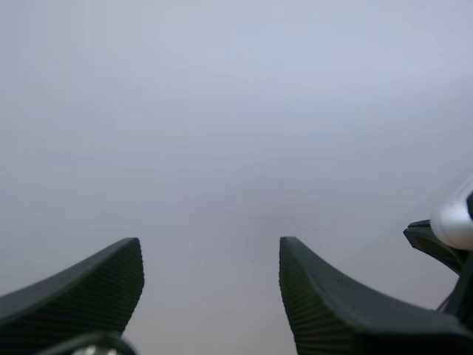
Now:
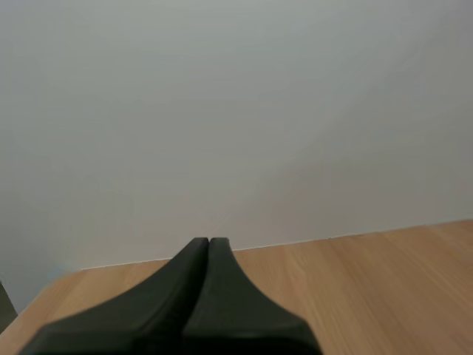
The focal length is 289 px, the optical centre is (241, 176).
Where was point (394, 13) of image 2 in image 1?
[361, 215]
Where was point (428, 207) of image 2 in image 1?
out of view
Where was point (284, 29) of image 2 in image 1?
[270, 221]
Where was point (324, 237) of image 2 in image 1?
out of view
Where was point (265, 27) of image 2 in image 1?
[254, 219]
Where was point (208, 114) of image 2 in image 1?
[198, 281]
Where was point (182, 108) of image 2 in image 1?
[176, 275]
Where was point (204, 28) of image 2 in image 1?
[203, 216]
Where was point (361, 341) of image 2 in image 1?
out of view
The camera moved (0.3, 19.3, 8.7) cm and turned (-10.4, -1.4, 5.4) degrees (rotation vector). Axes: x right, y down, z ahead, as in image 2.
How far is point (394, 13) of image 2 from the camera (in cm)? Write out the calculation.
Match in image 1: (361, 215)
Lens distortion: small
Without the rotation = (361, 215) rotated by (10.4, 1.4, -5.4) degrees = (370, 151)
Shift in y = 151 − 13 = 138 px
Pixels from centre = 151 − 176 = -25 px
Depth = (focal length × move down − pixels from centre × move ahead) ÷ shift = (289 × 19.3 − (-25) × 8.7) ÷ 138 = (5577.7 − (-217.5)) ÷ 138 = 5795.2 ÷ 138 = 42.0 cm
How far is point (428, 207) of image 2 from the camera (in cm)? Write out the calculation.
Match in image 1: out of view, so can't triangulate
Estimated depth ≈ 51.5 cm
